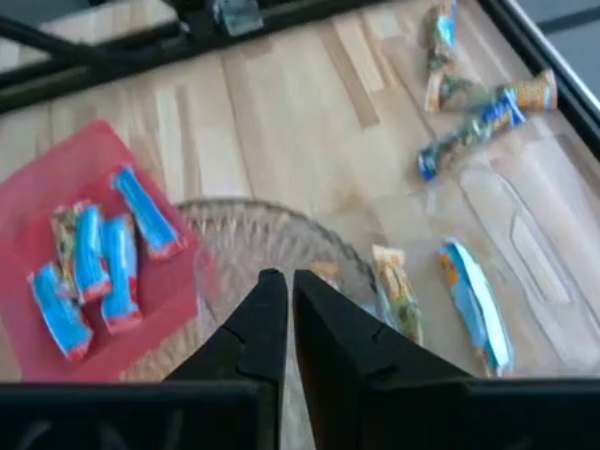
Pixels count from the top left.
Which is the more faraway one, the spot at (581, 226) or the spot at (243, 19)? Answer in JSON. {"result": "spot at (243, 19)"}
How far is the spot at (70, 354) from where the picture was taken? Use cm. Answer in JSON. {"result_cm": 38.4}
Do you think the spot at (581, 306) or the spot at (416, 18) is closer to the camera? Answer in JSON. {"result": "spot at (581, 306)"}
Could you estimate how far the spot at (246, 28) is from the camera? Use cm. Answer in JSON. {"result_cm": 58.9}
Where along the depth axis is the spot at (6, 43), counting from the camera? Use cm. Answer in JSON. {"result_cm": 66.4}
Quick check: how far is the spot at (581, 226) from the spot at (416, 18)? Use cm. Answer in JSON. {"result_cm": 33.7}
